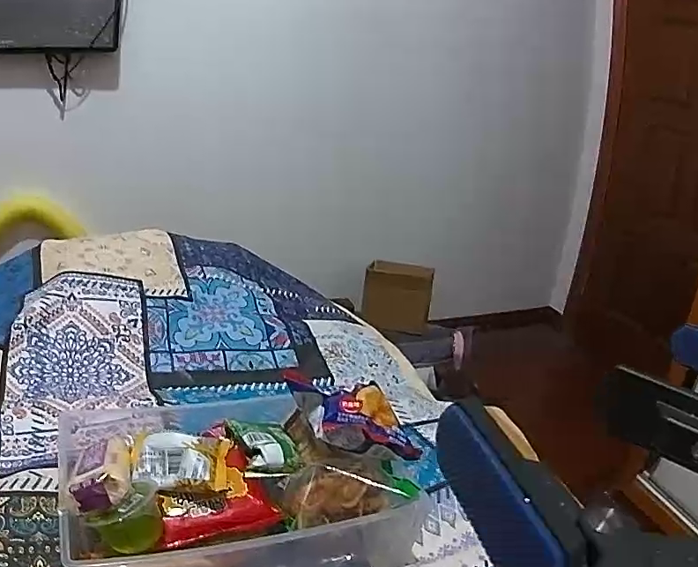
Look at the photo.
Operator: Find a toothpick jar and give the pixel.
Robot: Toothpick jar not visible
Operator: Along the viewing direction, how far away is point [47, 117], in cm? Round it. Write numbers in words.
Robot: One hundred twenty-three centimetres
Operator: From where this photo was taken, how far away is the blue patchwork quilt at [78, 350], in cm? Round it. Write numbers in words.
Robot: Fifty-seven centimetres
Operator: Say how far point [486, 362] is from point [383, 220]. Answer in cm. Round it. Write numbers in words.
Robot: Seventy-two centimetres
